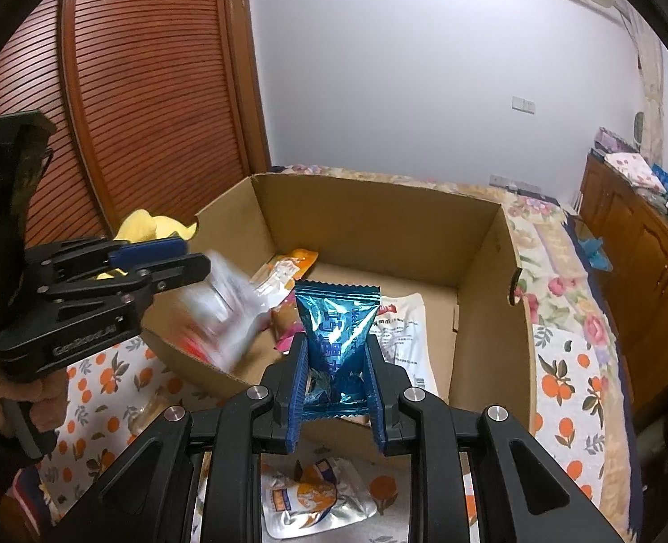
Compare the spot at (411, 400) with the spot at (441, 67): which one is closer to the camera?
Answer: spot at (411, 400)
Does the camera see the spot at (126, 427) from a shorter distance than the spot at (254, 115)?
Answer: yes
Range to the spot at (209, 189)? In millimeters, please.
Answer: 1017
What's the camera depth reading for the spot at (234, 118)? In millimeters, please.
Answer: 1026
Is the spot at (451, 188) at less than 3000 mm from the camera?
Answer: yes
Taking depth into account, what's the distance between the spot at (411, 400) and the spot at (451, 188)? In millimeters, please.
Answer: 1274
